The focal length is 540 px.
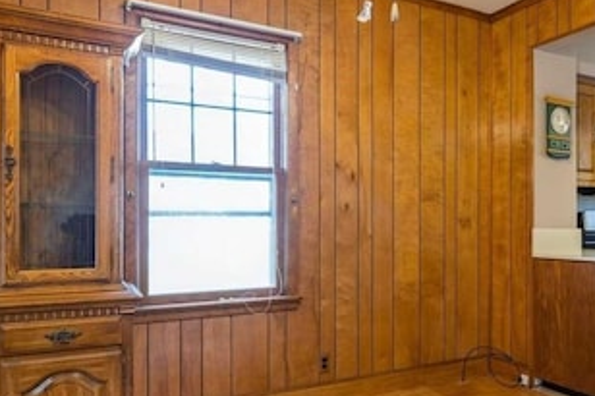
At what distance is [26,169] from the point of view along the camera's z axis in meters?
2.55

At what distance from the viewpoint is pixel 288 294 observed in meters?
3.26

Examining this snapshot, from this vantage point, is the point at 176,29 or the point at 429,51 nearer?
the point at 176,29

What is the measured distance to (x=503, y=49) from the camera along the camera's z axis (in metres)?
3.77

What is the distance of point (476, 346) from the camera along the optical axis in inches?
148

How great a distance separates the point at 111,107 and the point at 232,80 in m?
0.83

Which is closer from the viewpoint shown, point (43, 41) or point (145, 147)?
point (43, 41)

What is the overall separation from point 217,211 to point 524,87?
7.18ft

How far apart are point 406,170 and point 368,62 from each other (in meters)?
0.73

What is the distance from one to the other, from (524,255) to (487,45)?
1577 millimetres

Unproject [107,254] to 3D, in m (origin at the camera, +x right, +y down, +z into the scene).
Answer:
(-0.78, 0.25, 2.55)

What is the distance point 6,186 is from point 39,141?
239mm

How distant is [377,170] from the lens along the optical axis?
3.51 m

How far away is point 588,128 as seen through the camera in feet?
13.1

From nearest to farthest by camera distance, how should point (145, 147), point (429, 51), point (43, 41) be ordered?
point (43, 41) < point (145, 147) < point (429, 51)

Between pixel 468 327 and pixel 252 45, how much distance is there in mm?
2360

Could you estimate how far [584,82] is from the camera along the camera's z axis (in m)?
4.00

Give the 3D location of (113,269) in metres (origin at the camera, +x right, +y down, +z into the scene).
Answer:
(-0.76, 0.31, 2.55)

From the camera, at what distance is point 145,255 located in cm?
304

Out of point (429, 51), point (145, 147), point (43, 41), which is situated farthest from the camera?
point (429, 51)

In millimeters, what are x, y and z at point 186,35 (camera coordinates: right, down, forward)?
(-549, -850, 3140)

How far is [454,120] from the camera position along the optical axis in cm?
376
